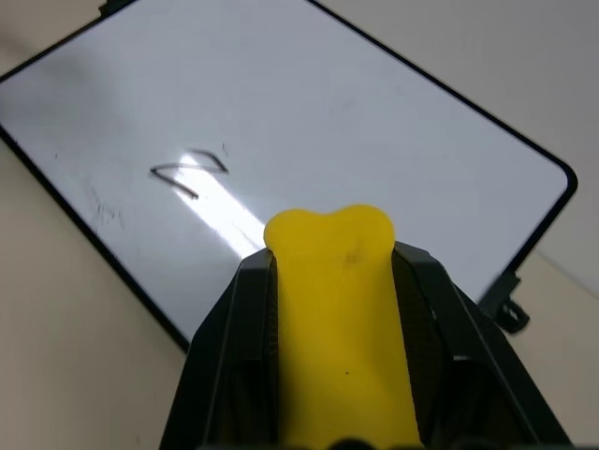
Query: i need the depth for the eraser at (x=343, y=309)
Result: Looks like 8.8 centimeters.
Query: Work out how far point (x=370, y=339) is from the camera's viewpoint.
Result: About 8.5 centimeters.
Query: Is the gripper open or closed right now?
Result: The gripper is closed around a yellow object.
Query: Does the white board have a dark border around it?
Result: Yes, the board has a black border.
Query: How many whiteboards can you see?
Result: Just one.
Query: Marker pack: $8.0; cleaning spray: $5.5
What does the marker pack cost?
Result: The marker pack costs $8.0.
